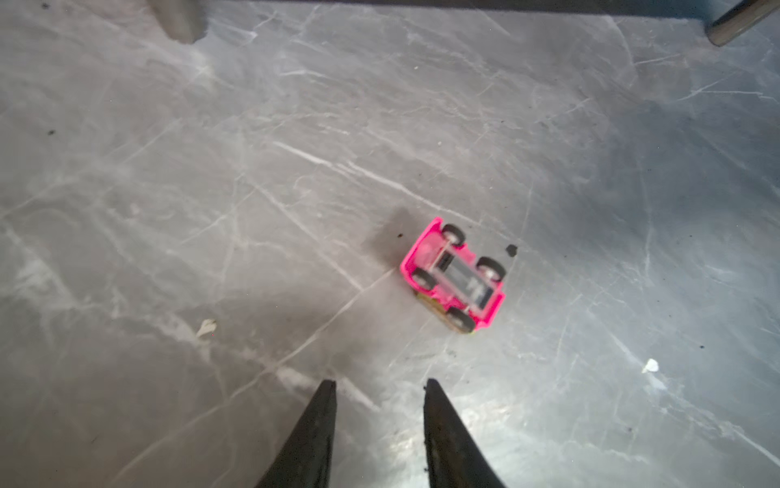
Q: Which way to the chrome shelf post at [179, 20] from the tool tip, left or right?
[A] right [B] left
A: [B] left
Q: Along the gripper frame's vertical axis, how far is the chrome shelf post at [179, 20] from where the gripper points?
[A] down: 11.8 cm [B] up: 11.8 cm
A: [B] up: 11.8 cm
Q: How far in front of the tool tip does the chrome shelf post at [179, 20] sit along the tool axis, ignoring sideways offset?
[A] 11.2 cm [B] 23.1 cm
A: [A] 11.2 cm
